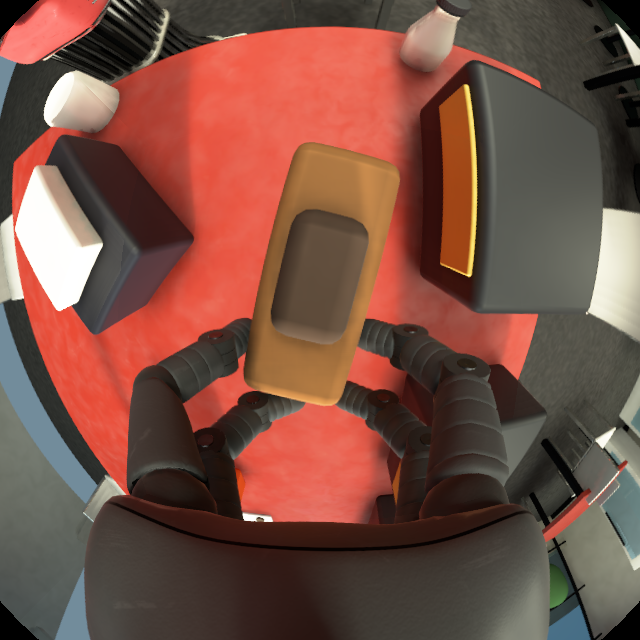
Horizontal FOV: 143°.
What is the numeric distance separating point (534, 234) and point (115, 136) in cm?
52.6

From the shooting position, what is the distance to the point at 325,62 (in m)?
0.202

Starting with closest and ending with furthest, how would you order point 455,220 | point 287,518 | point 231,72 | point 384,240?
1. point 384,240
2. point 455,220
3. point 231,72
4. point 287,518

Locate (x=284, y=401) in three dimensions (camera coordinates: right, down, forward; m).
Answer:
(-0.018, 0.041, 0.124)

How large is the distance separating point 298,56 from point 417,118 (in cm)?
17.0

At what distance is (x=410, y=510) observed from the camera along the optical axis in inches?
2.46

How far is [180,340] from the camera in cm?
34.5

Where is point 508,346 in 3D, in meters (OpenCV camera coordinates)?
(0.306, 0.043, 0.337)

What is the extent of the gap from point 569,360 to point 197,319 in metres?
2.150

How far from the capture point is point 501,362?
1.142 ft

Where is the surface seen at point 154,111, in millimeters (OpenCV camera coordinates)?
(-229, -289, 218)

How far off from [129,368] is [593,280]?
2.218ft

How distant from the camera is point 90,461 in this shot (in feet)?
6.128

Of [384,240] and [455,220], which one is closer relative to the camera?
[384,240]

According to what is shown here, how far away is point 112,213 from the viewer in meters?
0.168

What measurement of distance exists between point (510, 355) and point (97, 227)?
577 mm

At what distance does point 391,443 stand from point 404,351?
0.137 ft

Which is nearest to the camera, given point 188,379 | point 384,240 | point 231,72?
point 188,379

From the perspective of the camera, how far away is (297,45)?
7.48 inches

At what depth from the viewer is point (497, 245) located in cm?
15.2

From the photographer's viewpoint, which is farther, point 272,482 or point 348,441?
point 272,482

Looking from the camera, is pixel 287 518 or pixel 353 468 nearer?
pixel 353 468

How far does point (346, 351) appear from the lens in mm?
110
